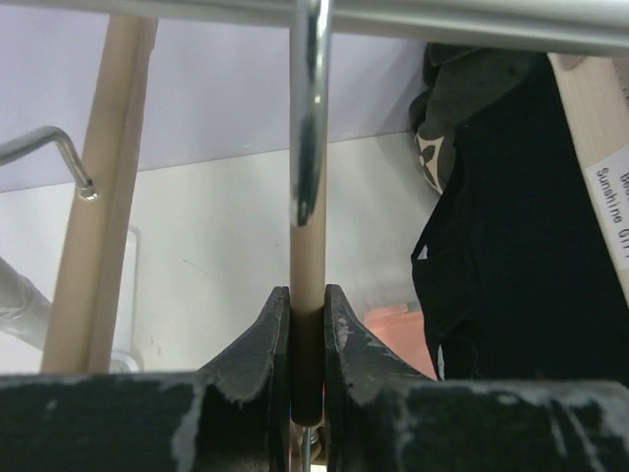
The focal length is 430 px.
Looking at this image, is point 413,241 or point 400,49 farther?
point 413,241

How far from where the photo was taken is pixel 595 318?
25.1 cm

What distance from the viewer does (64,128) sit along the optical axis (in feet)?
1.590

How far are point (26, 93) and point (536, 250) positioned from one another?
19.26 inches

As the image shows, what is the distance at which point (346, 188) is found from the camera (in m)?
0.699

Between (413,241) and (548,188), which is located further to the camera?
(413,241)

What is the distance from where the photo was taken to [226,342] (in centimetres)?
55.3

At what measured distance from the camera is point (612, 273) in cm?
24.2

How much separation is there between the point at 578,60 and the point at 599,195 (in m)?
0.084

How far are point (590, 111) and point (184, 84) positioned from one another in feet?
1.335

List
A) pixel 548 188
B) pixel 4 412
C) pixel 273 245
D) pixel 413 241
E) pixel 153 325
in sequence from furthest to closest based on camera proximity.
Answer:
1. pixel 413 241
2. pixel 273 245
3. pixel 153 325
4. pixel 548 188
5. pixel 4 412

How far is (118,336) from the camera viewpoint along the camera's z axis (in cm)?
50.3

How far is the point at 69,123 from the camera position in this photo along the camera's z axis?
0.481 meters

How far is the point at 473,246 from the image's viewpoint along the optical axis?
0.351 metres

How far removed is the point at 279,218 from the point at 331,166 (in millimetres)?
136

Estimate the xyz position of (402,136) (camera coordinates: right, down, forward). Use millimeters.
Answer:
(160, -182, 775)

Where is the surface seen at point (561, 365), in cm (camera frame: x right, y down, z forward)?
(15.9, 8.3, 27.1)

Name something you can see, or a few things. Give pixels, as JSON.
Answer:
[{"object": "empty wooden hanger", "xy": [308, 251]}]
